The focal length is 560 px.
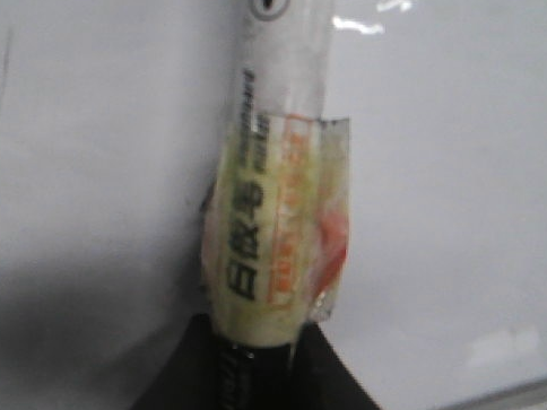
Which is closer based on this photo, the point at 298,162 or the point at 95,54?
the point at 298,162

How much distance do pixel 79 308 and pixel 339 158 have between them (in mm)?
71

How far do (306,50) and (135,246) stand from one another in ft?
0.207

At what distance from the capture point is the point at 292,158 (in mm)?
88

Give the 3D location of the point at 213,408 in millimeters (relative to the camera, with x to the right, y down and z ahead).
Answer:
(-9, 31, 86)

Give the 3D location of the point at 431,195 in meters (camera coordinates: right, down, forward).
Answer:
(0.037, -0.002, 0.133)

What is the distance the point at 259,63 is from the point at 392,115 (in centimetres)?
4.7

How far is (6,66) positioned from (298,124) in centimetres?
6.1

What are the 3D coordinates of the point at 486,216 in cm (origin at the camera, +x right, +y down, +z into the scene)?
(5.1, 0.3, 13.7)

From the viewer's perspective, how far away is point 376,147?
0.411 ft

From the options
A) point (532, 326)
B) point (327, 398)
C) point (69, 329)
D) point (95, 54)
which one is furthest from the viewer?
point (532, 326)

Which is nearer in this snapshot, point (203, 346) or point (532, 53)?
point (203, 346)

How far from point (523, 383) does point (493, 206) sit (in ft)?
0.199

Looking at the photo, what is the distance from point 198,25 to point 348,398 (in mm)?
73

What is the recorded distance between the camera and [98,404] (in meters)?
0.141

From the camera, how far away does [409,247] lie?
0.137 m

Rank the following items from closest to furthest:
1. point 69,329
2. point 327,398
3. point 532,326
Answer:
point 327,398
point 69,329
point 532,326

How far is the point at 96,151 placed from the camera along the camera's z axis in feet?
0.380

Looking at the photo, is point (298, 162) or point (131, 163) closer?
point (298, 162)

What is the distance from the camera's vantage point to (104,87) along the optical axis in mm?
111

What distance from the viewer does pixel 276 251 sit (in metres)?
0.091

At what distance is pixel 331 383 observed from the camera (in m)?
0.088

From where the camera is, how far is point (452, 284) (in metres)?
0.144
